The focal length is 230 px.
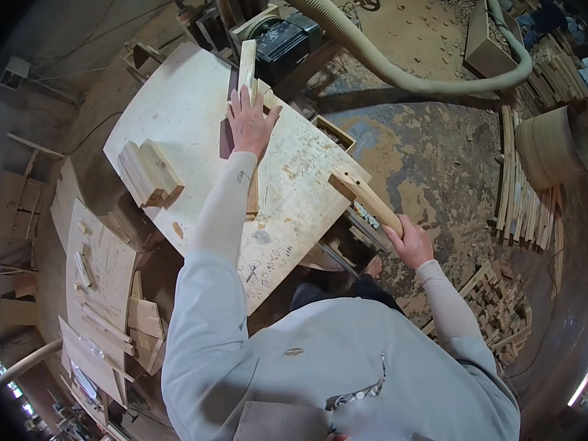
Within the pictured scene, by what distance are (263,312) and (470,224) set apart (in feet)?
5.911

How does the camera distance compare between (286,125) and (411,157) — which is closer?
(286,125)

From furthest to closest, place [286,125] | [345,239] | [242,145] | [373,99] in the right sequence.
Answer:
[373,99] → [345,239] → [286,125] → [242,145]

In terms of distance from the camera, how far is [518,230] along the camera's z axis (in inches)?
48.92

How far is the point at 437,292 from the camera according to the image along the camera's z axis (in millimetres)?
406

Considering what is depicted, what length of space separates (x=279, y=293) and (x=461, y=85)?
221.5cm

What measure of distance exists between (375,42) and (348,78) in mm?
588

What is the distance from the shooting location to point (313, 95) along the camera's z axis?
4.832ft

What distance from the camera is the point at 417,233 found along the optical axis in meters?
0.488

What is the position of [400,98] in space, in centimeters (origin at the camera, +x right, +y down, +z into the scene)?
(75.3, -88.8, 133.1)

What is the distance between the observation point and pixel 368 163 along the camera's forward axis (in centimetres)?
144.9

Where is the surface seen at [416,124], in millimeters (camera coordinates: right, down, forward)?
(908, -724, 1410)

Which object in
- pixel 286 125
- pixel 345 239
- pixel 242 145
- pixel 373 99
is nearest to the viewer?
pixel 242 145

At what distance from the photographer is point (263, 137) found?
0.506 metres

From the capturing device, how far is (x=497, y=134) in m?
1.349

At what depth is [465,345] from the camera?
269mm

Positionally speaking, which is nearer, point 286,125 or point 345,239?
point 286,125

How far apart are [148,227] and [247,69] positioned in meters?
0.919

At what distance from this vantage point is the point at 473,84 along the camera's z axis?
1.227 meters

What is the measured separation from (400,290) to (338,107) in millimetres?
1402

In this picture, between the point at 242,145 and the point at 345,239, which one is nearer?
the point at 242,145

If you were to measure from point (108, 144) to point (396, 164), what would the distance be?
1647 mm

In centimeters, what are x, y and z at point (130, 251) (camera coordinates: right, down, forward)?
(-61.4, 11.4, 68.0)
